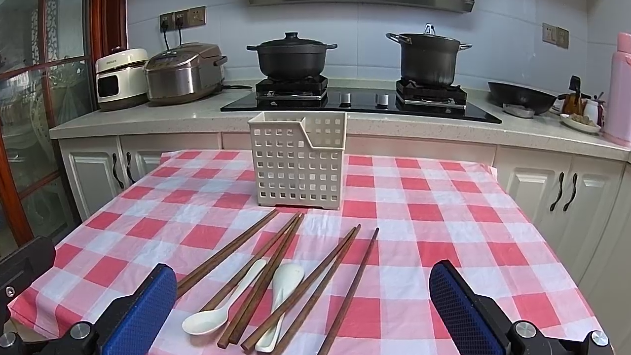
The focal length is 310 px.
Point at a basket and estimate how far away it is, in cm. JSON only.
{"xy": [297, 148], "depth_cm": 46.5}
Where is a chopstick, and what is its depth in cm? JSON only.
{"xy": [330, 337], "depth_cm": 27.0}
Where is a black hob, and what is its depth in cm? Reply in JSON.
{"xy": [350, 99], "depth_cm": 79.6}
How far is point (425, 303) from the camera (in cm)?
30.3
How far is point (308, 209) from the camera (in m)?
0.505
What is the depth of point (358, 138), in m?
0.730
